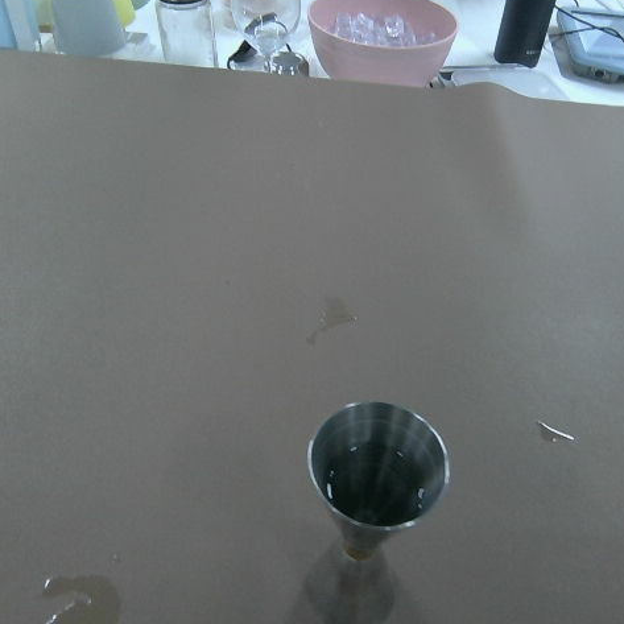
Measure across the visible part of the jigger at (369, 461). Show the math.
Real size ≈ 4.8 cm
Edge pixels: (336, 413), (414, 524)
Size in the image = √((414 - 336)² + (524 - 413)²) = 136 px
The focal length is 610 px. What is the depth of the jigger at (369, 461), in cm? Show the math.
Distance from the camera = focal length · real size / size in the image = 610 · 4.8 / 136 = 21.5 cm
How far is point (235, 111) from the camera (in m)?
0.583
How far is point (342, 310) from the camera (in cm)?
41.5
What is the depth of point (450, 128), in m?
0.593
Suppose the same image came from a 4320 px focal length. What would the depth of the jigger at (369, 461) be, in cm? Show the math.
Distance from the camera = focal length · real size / size in the image = 4320 · 4.8 / 136 = 152.5 cm
